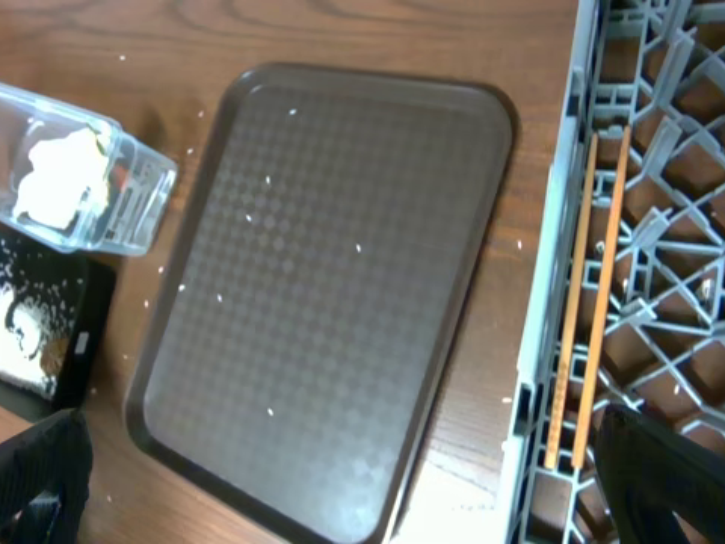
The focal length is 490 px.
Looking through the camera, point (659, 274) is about 34.0 cm away.
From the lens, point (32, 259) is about 59.4 cm away.
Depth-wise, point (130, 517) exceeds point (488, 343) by 9.9 cm.
